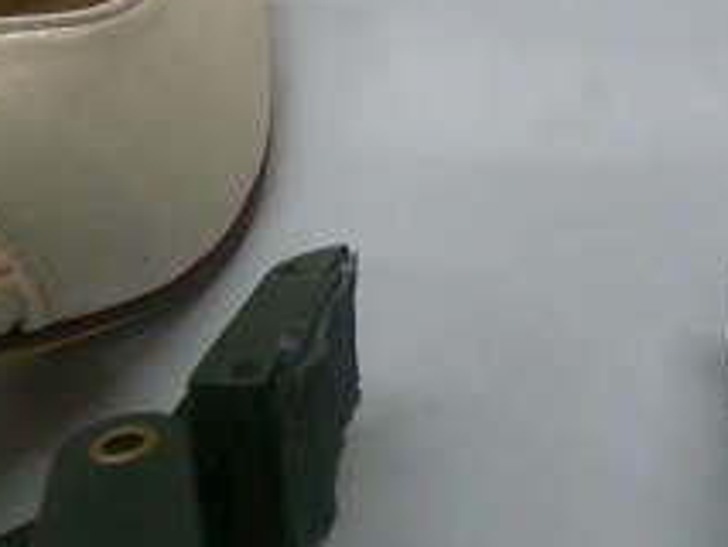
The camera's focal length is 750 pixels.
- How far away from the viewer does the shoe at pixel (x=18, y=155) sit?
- The depth is 0.10m.
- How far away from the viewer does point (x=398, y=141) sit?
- The depth is 0.15m.
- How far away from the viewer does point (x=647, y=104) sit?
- The depth is 0.14m.
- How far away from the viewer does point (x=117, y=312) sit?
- The depth is 0.12m.
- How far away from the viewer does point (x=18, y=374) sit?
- The depth is 0.14m.
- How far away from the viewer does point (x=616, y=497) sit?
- The depth is 0.10m.
